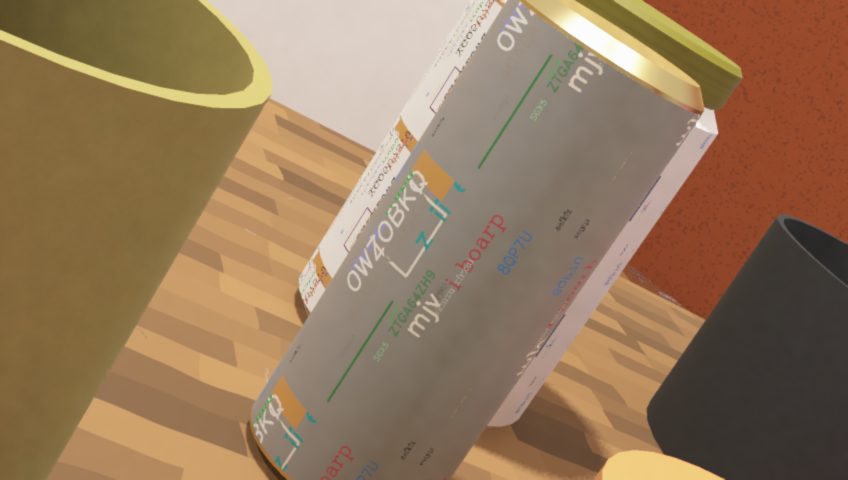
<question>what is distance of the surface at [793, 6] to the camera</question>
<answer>Roughly 369.9 cm from the viewpoint.</answer>
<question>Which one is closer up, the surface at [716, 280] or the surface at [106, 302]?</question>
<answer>The surface at [106, 302] is closest.</answer>
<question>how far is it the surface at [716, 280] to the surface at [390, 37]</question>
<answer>That's roughly 217.3 cm.</answer>
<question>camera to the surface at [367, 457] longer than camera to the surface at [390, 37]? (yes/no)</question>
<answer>No</answer>
